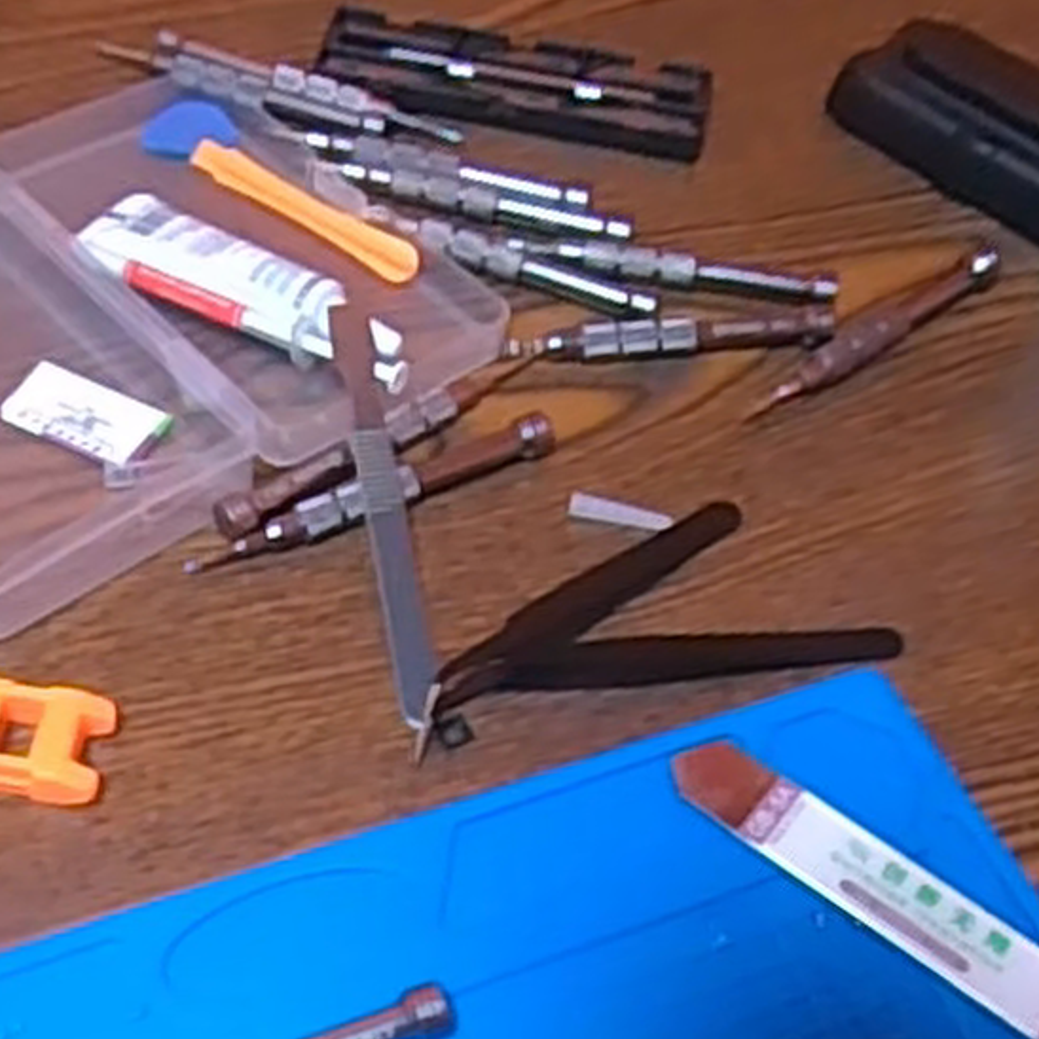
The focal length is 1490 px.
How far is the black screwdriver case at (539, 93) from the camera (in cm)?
49.0
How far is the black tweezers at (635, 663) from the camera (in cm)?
37.0
